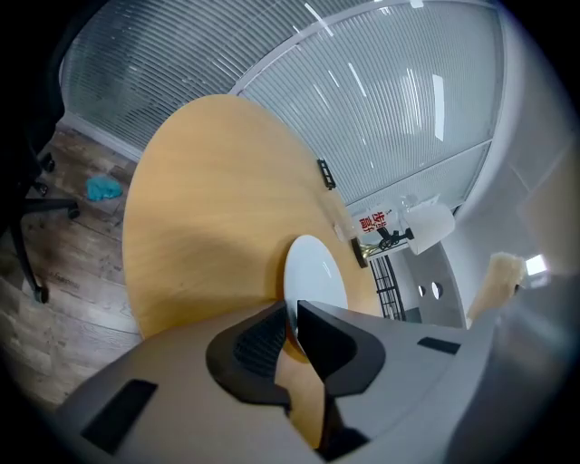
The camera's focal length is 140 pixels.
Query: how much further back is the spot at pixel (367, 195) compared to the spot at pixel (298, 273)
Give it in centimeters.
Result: Roughly 87.5 centimeters
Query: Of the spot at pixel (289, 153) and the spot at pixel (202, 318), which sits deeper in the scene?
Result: The spot at pixel (289, 153)
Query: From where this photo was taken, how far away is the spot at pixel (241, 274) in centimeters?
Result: Roughly 9.8 centimeters
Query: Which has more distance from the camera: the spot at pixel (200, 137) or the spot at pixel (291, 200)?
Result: The spot at pixel (291, 200)
